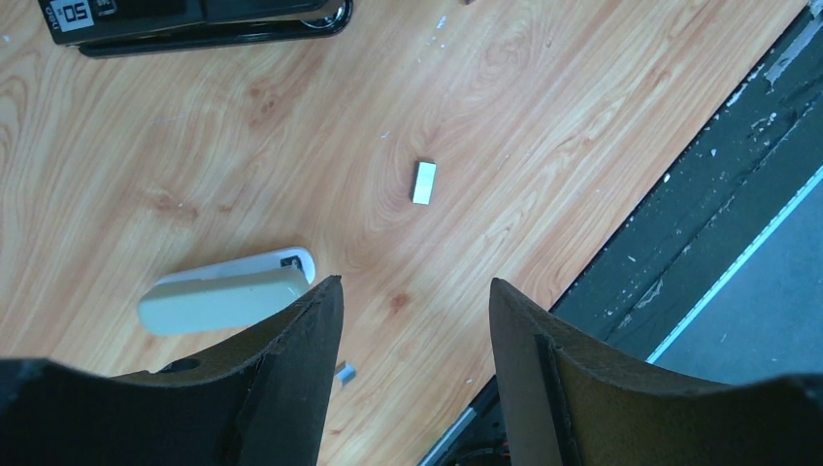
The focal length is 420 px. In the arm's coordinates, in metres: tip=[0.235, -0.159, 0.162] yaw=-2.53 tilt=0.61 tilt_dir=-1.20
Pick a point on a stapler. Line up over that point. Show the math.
Stapler: pixel (113, 28)
Spot straight below the gripper: (379, 197)
Error right in the picture: about -0.131 m
Error up in the picture: about 0.095 m
Picture right, in the arm's axes = (cos(yaw), sin(yaw)) = (cos(-2.53), sin(-2.53)) = (-0.819, -0.574)
Picture up, in the arm's axes = (-sin(yaw), cos(yaw)) = (0.574, -0.819)
Move = error right * picture right + error up * picture up = -0.131 * (-0.819, -0.574) + 0.095 * (0.574, -0.819) = (0.162, -0.003) m
New position = tip + move = (0.235, -0.159) + (0.162, -0.003) = (0.397, -0.162) m
Length of the move = sqrt(0.162^2 + (-0.003)^2) = 0.162 m
Lined up to begin with (within 0.02 m)? 0.162 >= 0.02, so no
